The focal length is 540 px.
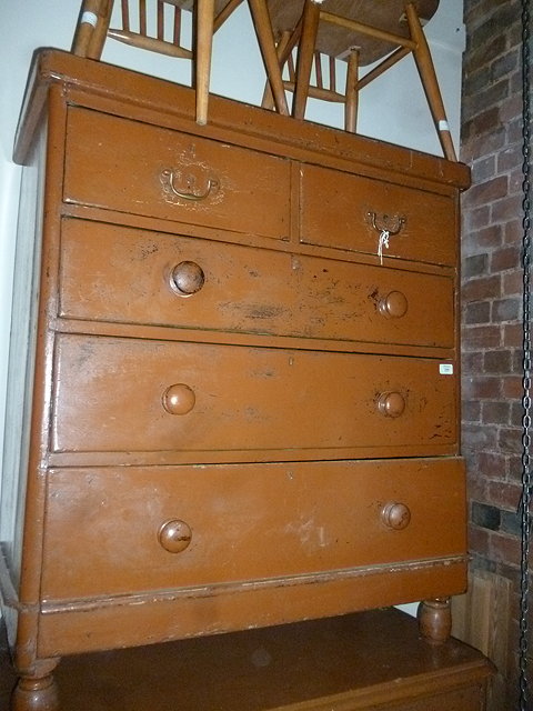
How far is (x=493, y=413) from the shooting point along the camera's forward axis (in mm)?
1739

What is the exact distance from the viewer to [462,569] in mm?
1358

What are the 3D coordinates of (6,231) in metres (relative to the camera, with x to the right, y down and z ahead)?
(-0.71, -0.34, 1.49)

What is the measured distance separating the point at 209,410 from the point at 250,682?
1.97 feet

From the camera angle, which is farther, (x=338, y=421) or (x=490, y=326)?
(x=490, y=326)

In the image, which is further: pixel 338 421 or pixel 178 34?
pixel 178 34

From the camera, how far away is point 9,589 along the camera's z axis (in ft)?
3.38

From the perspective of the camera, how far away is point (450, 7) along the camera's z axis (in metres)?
2.02

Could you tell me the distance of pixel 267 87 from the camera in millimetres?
1740

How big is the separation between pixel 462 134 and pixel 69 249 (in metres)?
1.59

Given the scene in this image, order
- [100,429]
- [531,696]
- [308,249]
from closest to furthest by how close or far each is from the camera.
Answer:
[100,429] → [308,249] → [531,696]

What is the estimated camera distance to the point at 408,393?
1.34m

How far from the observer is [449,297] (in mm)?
1424

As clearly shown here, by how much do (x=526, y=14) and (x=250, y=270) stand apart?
3.99 feet

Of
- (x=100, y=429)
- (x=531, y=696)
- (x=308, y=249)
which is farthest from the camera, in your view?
(x=531, y=696)

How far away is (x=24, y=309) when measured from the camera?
1.19 metres

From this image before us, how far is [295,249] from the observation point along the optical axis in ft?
4.03

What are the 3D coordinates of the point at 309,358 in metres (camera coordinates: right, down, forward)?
(0.10, 0.01, 1.23)

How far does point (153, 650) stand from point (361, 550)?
22.0 inches

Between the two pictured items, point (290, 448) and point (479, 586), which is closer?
point (290, 448)

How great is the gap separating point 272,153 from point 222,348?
1.50ft

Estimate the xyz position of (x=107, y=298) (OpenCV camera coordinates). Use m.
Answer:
(-0.31, -0.11, 1.04)

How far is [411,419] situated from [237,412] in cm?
46
